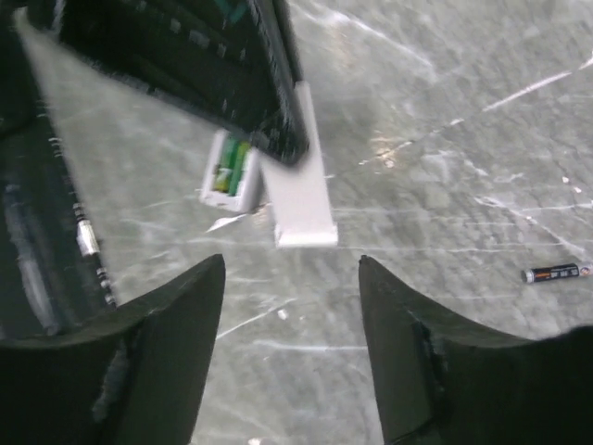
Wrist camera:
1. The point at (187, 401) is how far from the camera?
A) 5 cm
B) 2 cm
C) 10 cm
C)
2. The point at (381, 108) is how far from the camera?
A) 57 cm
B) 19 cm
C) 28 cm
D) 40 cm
C)
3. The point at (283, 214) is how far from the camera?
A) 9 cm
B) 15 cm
B)
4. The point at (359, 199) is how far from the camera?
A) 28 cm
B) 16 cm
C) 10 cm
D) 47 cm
A)
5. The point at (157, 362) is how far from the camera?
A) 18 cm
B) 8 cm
B)
